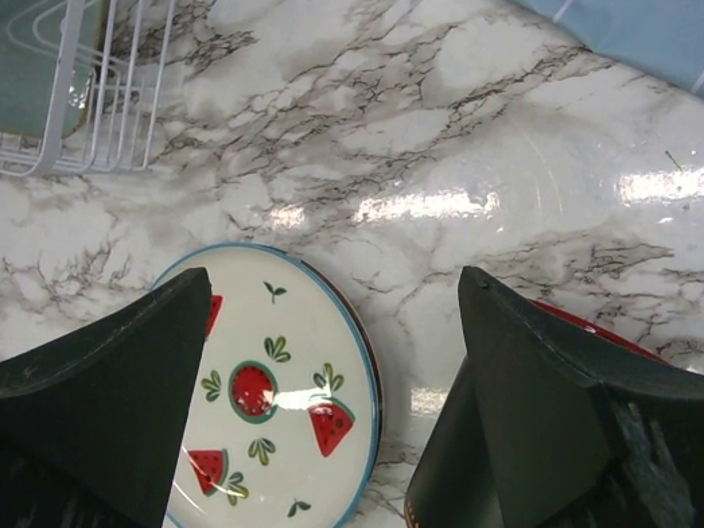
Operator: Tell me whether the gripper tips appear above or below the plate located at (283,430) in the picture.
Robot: above
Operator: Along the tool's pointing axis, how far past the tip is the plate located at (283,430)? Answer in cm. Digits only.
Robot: 3.2
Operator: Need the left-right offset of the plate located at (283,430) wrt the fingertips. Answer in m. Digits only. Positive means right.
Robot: -0.040
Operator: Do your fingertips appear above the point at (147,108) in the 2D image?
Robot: no
